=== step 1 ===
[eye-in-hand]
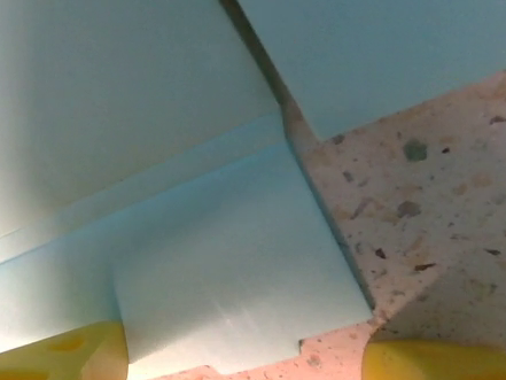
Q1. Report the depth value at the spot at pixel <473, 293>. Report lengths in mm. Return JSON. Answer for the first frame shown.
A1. {"estimate_mm": 75}

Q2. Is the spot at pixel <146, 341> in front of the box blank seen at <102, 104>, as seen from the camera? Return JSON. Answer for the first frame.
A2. {"estimate": false}

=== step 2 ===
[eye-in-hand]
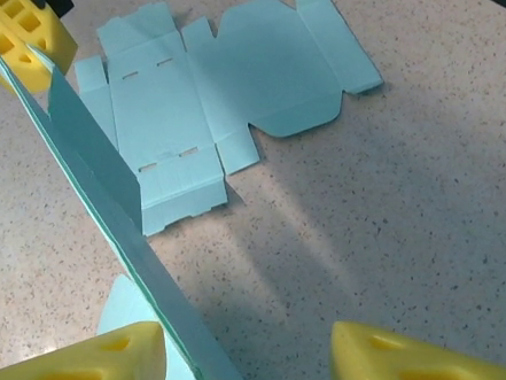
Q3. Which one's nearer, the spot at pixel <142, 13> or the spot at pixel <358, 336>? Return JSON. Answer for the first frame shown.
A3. {"estimate": "spot at pixel <142, 13>"}

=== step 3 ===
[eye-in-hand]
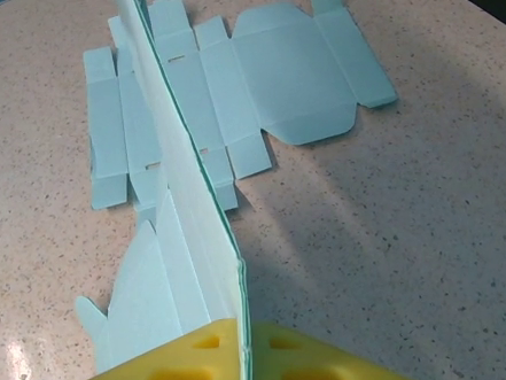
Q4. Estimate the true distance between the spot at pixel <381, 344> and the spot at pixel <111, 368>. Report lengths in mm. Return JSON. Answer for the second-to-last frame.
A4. {"estimate_mm": 46}

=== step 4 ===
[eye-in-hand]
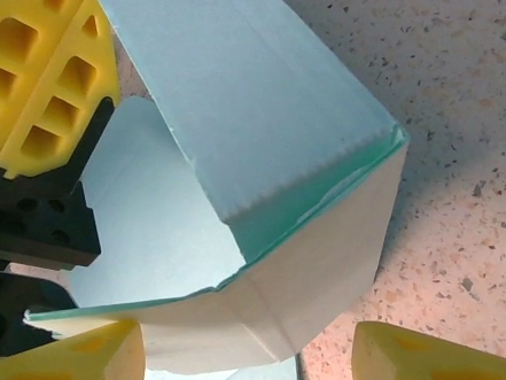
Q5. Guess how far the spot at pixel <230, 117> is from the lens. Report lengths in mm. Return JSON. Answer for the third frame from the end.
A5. {"estimate_mm": 464}

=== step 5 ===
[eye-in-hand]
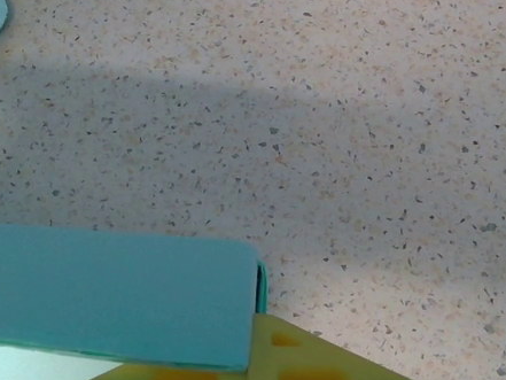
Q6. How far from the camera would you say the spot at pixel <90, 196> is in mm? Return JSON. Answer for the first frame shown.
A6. {"estimate_mm": 76}

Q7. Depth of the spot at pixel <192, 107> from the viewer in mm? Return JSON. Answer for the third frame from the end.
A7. {"estimate_mm": 484}

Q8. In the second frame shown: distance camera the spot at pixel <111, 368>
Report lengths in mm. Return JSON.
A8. {"estimate_mm": 70}

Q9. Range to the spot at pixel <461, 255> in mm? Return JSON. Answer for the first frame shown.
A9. {"estimate_mm": 72}

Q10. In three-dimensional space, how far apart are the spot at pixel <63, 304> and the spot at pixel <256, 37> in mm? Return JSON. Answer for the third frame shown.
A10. {"estimate_mm": 350}

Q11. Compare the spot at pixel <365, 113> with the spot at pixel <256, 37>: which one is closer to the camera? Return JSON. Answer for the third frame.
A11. {"estimate": "spot at pixel <365, 113>"}

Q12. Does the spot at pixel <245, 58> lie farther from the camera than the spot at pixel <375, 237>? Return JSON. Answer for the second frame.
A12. {"estimate": true}

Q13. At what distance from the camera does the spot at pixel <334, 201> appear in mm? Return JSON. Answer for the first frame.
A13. {"estimate_mm": 71}

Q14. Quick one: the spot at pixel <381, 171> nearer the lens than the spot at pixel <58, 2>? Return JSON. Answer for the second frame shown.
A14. {"estimate": false}

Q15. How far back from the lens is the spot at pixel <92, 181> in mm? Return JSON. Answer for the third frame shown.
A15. {"estimate_mm": 448}

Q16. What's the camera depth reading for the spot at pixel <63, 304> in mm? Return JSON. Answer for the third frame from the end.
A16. {"estimate_mm": 387}

